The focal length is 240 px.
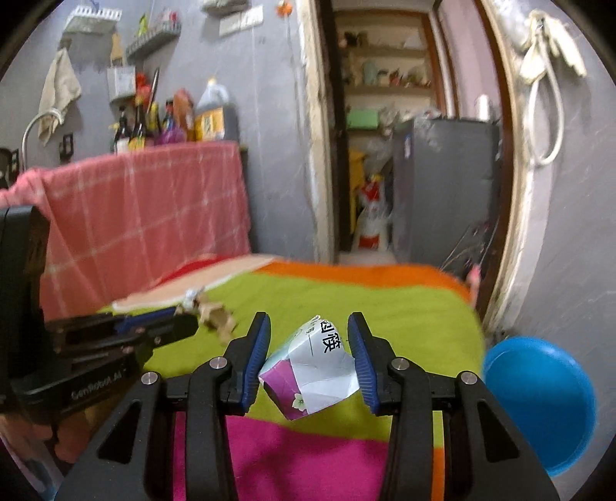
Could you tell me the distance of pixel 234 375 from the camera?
7.3 centimetres

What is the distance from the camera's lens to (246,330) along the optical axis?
0.839 ft

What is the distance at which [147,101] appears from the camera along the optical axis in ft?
2.15

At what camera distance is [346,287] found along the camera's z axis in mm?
315

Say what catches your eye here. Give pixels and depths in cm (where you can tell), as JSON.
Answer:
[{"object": "pink checked cloth", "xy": [135, 224], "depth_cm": 33.7}, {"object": "blue basin", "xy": [539, 401]}]

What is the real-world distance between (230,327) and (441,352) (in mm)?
227

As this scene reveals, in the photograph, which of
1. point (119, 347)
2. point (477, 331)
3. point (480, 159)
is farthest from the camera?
point (480, 159)

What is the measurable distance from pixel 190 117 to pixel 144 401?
31.20 inches

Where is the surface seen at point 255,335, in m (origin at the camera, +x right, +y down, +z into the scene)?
(-0.022, 0.034, 0.097)

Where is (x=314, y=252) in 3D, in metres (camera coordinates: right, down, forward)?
(0.030, -0.015, 0.803)

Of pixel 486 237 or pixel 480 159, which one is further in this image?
pixel 486 237

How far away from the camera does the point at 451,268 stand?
984mm

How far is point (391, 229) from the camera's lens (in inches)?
62.96

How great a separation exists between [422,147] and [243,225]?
32.12 inches

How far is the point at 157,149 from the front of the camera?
0.36m

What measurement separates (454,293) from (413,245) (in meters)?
0.87

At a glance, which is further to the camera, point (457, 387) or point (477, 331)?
point (477, 331)

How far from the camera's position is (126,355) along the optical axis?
8.6 cm
